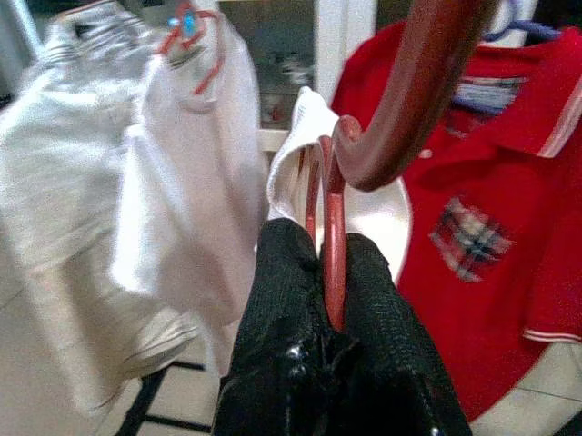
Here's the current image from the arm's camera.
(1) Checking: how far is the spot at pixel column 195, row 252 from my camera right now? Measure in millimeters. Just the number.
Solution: 401
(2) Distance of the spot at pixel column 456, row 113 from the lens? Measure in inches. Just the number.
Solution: 15.8
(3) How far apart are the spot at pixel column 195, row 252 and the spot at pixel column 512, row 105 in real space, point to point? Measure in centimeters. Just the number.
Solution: 34.7
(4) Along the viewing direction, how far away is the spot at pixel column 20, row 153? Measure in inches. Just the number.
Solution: 14.8
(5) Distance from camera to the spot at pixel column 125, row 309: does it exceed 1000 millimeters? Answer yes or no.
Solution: No
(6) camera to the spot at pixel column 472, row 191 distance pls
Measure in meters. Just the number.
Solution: 0.401
